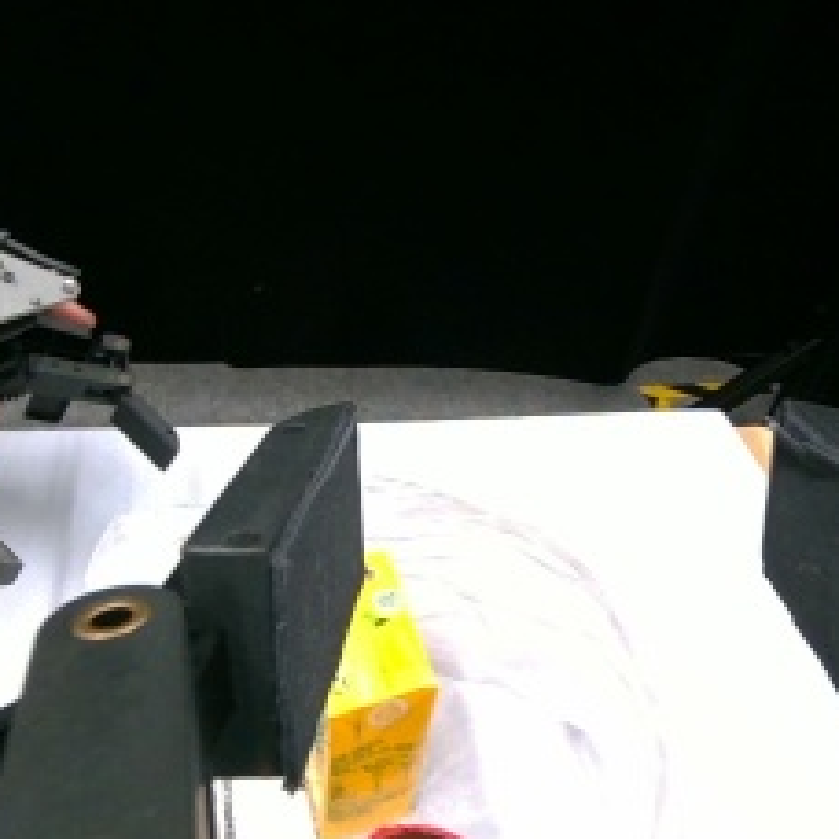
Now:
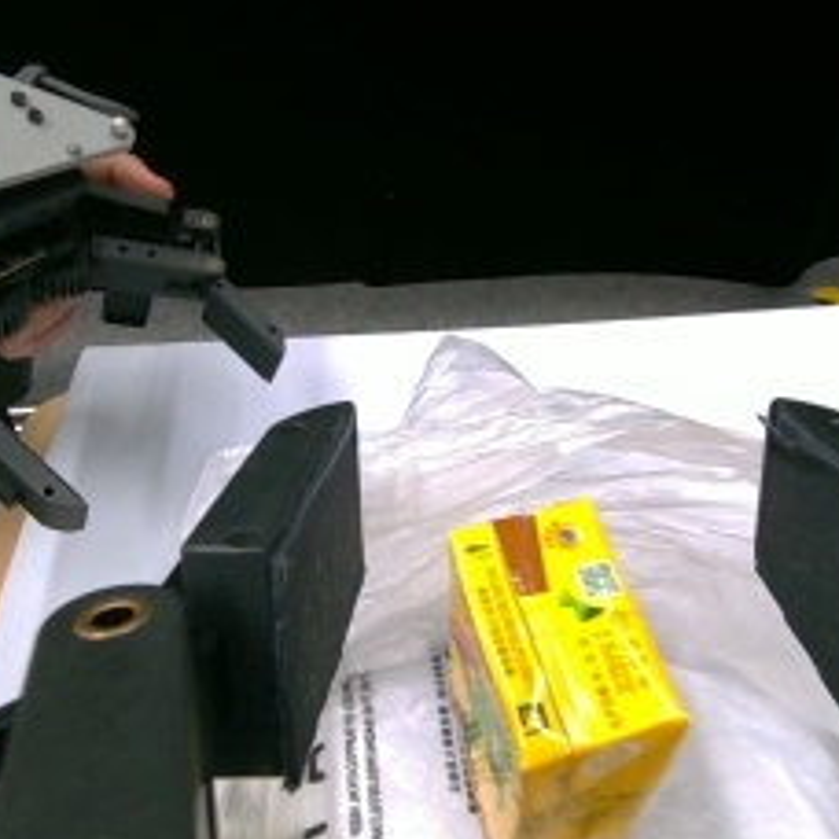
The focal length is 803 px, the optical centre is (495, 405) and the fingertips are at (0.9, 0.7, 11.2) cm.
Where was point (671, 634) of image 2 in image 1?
[452, 654]
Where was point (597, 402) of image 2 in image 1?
[399, 483]
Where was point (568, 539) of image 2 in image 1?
[370, 574]
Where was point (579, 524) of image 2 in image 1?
[377, 565]
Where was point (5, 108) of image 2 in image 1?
out of view
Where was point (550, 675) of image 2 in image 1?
[352, 660]
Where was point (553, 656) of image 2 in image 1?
[356, 648]
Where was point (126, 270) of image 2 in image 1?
[55, 381]
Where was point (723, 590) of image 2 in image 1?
[488, 621]
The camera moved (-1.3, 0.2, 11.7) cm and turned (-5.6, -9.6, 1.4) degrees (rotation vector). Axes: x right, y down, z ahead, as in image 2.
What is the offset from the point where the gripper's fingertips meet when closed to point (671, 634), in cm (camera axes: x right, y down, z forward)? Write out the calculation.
In image 1: (452, 654)
Lens distortion: small
Corrected for the turn = (452, 654) rotated by (5.6, 9.6, -1.4) degrees = (592, 571)
Shift in x = 592 - 671 = -79 px
Pixels from centre = 592 - 495 = 97 px
Depth = (focal length * move right - pixels from centre * move ahead) / shift = (803 * (-1.3) - 97 * 11.7) / (-79) = (-1043.9 - 1134.9) / (-79) = -2178.8 / (-79) = 27.6 cm
Right of the camera = (x - centre x) * depth / focal length = (671 - 495) * 27.6 / 803 = 6.0 cm
Down from the camera = (y - centre y) * depth / focal length = (634 - 405) * 27.6 / 803 = 7.9 cm
From the fingertips = (right, down, depth) - fingertips = (6.0, 7.9, 27.6) - (0.9, 0.7, 11.2) = (5.1, 7.2, 16.4) cm
Between the fingers? no
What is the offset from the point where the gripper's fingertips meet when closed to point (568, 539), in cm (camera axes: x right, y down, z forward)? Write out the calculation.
In image 1: (370, 574)
Lens distortion: small
Corrected for the turn = (370, 574) rotated by (5.6, 9.6, -1.4) degrees = (510, 493)
Shift in x = 510 - 568 = -58 px
Pixels from centre = 510 - 495 = 15 px
Depth = (focal length * move right - pixels from centre * move ahead) / shift = (803 * (-1.3) - 15 * 11.7) / (-58) = (-1043.9 - 175.5) / (-58) = -1219.4 / (-58) = 21.0 cm
Right of the camera = (x - centre x) * depth / focal length = (568 - 495) * 21.0 / 803 = 1.9 cm
Down from the camera = (y - centre y) * depth / focal length = (539 - 405) * 21.0 / 803 = 3.5 cm
From the fingertips = (right, down, depth) - fingertips = (1.9, 3.5, 21.0) - (0.9, 0.7, 11.2) = (1.0, 2.8, 9.8) cm
Between the fingers? no
